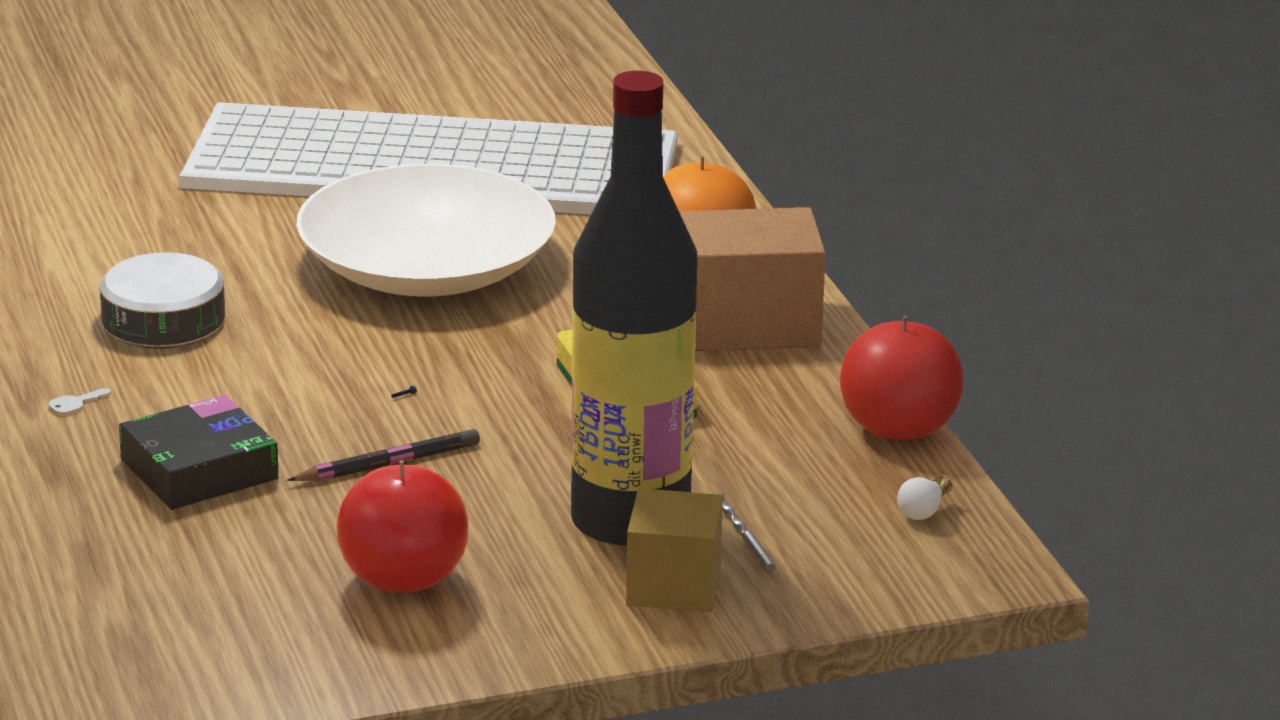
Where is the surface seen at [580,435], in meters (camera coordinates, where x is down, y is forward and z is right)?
(0.047, 2.296, -0.037)

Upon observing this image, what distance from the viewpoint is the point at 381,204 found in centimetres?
269.2

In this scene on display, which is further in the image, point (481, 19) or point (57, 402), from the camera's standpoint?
point (481, 19)

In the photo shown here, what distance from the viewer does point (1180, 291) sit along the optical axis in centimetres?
421.5

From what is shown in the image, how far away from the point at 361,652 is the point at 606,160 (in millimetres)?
672

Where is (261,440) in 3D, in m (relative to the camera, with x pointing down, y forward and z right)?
(0.051, 2.366, -0.242)

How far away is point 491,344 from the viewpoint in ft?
8.35

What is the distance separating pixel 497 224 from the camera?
267.8 cm

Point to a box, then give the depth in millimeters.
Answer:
[757,278], 2517 millimeters

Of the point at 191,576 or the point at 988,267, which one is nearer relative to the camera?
the point at 191,576

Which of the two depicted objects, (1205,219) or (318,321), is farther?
(1205,219)

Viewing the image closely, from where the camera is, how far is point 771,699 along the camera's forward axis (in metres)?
3.47

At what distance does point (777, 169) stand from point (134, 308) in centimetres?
204.1

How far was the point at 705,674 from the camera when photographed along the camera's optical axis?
2.20 m

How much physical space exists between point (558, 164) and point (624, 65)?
227mm

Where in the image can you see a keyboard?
[382,140]

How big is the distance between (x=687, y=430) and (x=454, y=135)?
572mm

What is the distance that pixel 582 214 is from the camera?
2.72 meters

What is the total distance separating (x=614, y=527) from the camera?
2.31m
